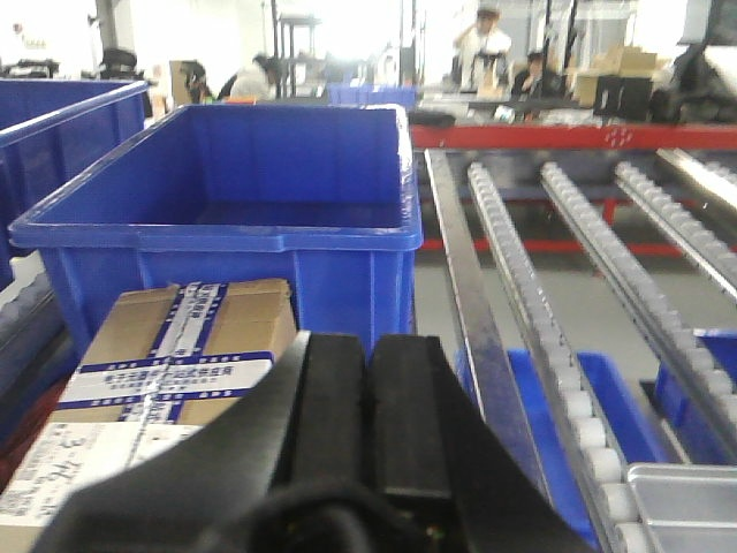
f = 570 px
Of the point at x=716, y=400 and the taped cardboard box seen at x=174, y=351, the more remote from the camera is the point at x=716, y=400.
The point at x=251, y=308 sits 45.3 cm from the camera.
Seen from the camera, the point at x=203, y=159 lies at a depth of 93.4 cm.
Along the camera's viewing axis, the point at x=199, y=315 is 45.0 cm out.
